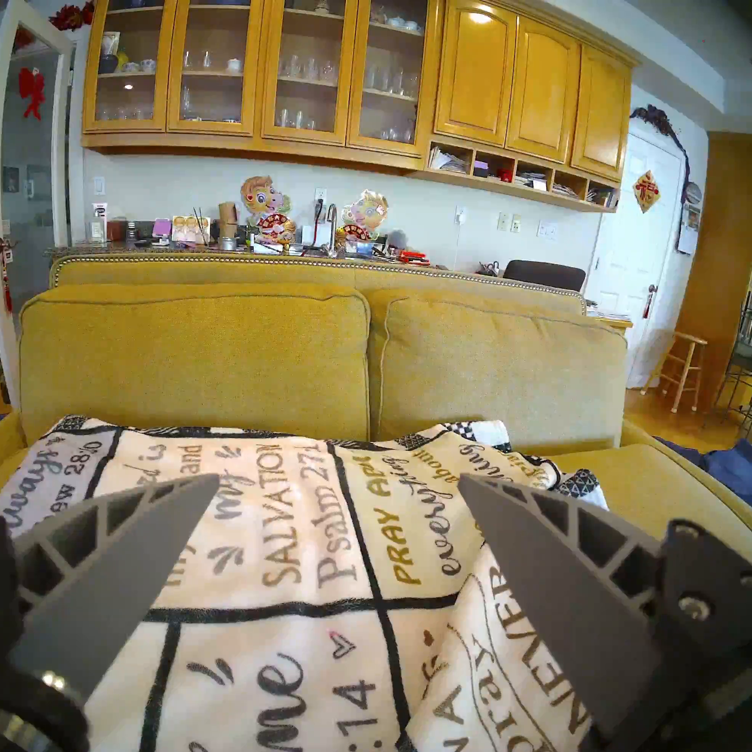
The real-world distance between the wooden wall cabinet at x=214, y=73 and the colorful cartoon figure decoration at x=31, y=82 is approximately 901mm.
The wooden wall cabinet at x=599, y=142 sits 1899mm from the camera.
